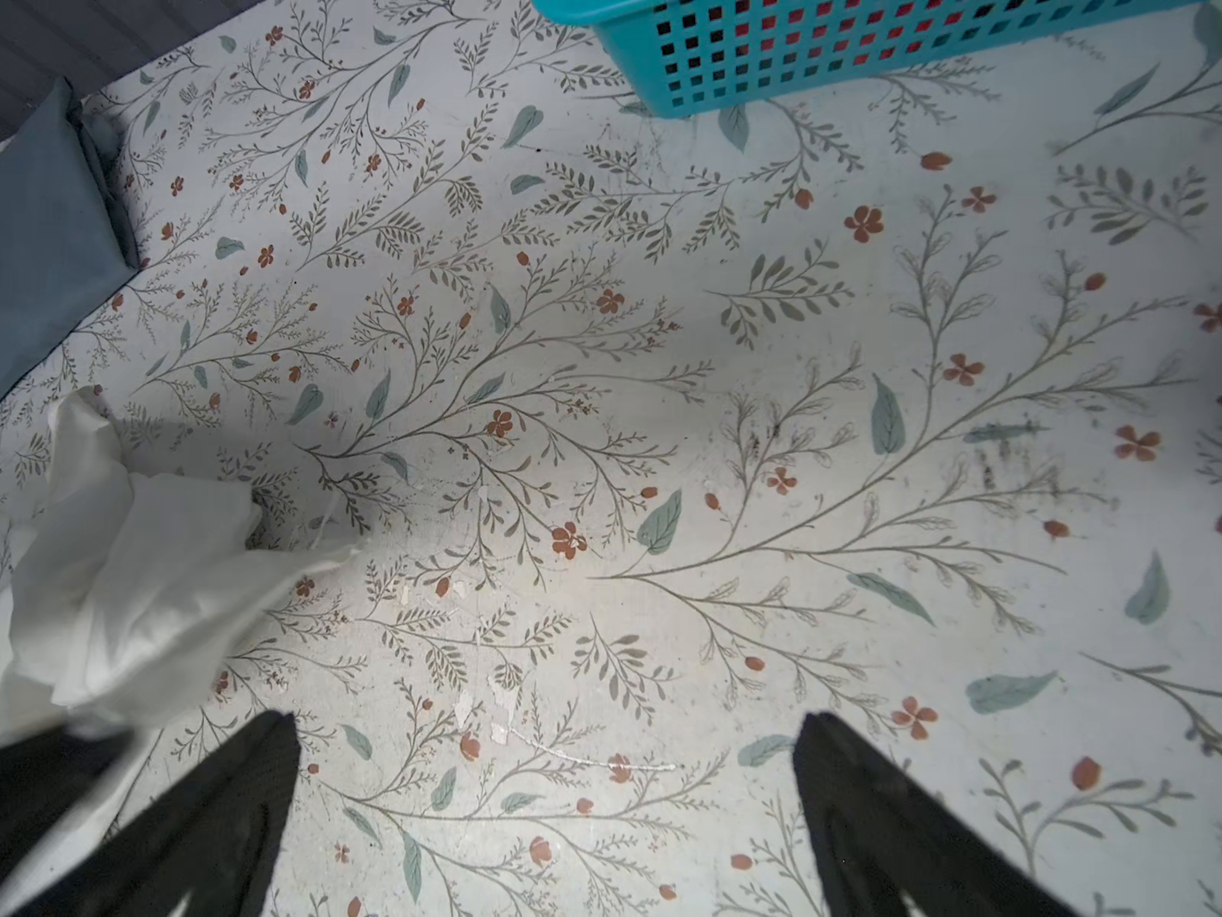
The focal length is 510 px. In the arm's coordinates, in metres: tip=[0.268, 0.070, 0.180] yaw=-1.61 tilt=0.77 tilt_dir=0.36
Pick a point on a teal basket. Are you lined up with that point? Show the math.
Teal basket: at (704, 55)
Spot straight below the gripper: (666, 636)
Error right in the image ≈ 0.038 m
Error up in the image ≈ 0.244 m
Image right, in the arm's axes = (cos(yaw), sin(yaw)) = (cos(-1.61), sin(-1.61)) = (-0.039, -0.999)
Image up, in the arm's axes = (-sin(yaw), cos(yaw)) = (0.999, -0.039)
Move = error right · image right + error up · image up = 0.038 · (-0.039, -0.999) + 0.244 · (0.999, -0.039) = (0.242, -0.047) m
New position = tip + move = (0.268, 0.070) + (0.242, -0.047) = (0.510, 0.023) m
Distance to move = √(0.242² + (-0.047)²) = 0.247 m
Lined up (within 0.02 m)? 0.247 ≥ 0.02, so no
